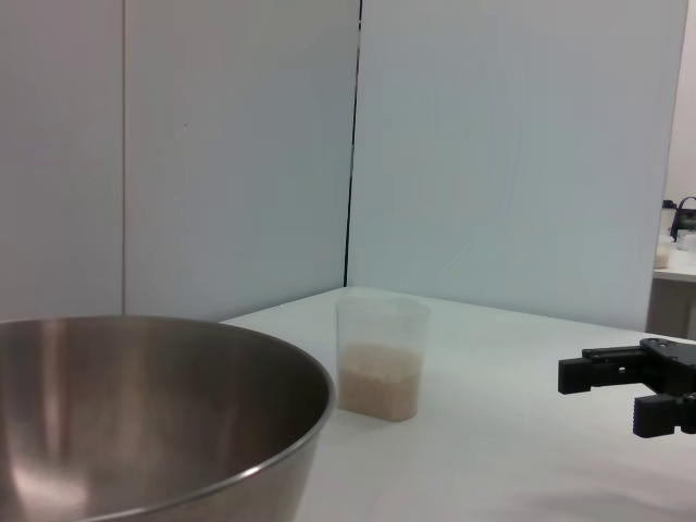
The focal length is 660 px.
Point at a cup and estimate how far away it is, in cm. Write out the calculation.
Location: (383, 332)
Edge pixels: (338, 358), (422, 360)
Apparent span = sqrt((422 - 338)^2 + (360 - 358)^2) = 84 px
Actual span ≈ 6.1 cm
Depth = focal length * actual span / apparent span = 660 * 6.1 / 84 = 47.9 cm
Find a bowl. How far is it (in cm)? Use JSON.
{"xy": [138, 419], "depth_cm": 36.8}
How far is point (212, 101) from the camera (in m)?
0.678
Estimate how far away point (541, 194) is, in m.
0.821
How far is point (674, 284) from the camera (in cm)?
169.4
